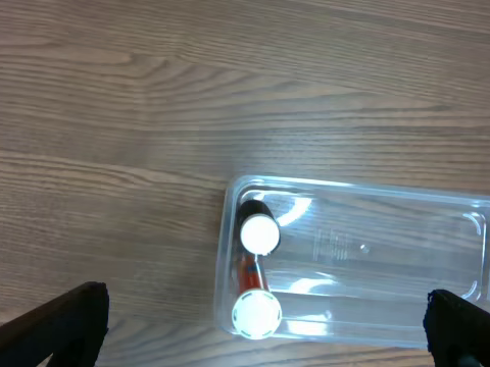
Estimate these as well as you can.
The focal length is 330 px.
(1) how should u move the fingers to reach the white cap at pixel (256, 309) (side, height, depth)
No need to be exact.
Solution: left 0 cm, down 7 cm, forward 6 cm
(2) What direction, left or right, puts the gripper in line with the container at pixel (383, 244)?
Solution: right
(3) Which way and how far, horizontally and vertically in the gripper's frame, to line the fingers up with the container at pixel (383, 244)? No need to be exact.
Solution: right 13 cm, down 16 cm
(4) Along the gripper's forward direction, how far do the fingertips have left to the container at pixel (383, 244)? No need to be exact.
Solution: about 24 cm
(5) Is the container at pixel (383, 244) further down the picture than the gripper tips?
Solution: no
